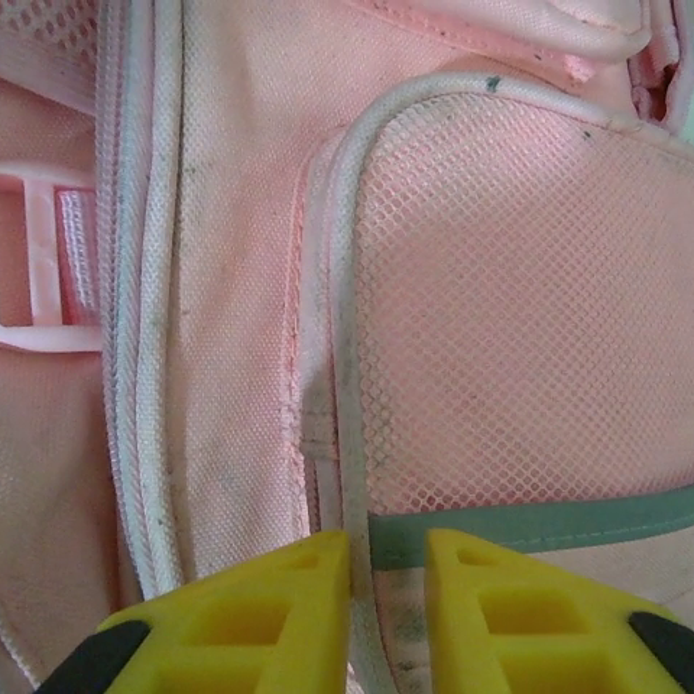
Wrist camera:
Straight-line range from the fingertips to the soft pink backpack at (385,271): 0.049 m.
